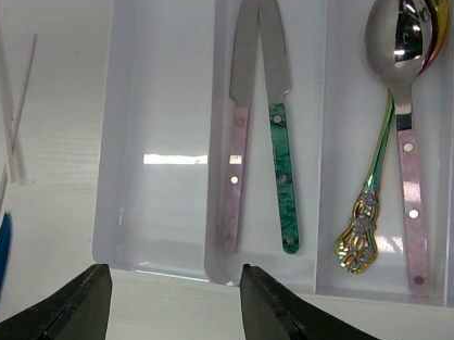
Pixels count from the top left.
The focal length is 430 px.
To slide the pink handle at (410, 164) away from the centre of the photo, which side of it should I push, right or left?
left
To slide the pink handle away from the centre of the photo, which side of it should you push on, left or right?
left
